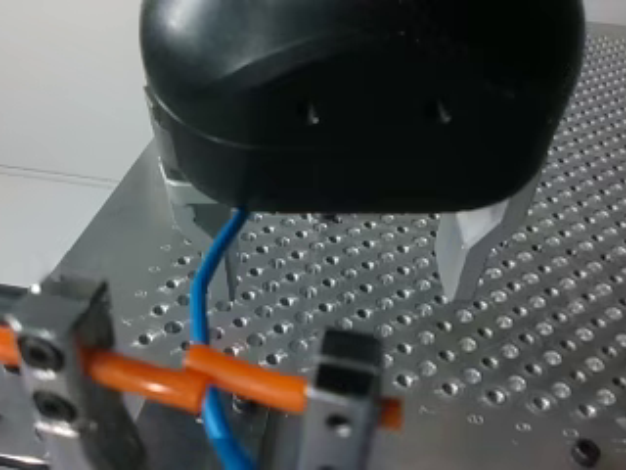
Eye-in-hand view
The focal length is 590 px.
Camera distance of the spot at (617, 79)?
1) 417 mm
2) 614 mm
2) 614 mm
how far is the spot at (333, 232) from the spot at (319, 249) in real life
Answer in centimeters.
1.8 cm
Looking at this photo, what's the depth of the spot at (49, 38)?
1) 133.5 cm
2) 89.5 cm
1) 133.5 cm
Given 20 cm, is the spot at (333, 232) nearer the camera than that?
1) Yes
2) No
2) No
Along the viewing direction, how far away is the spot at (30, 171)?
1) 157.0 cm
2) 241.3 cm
1) 157.0 cm
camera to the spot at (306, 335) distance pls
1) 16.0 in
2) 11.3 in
2) 11.3 in
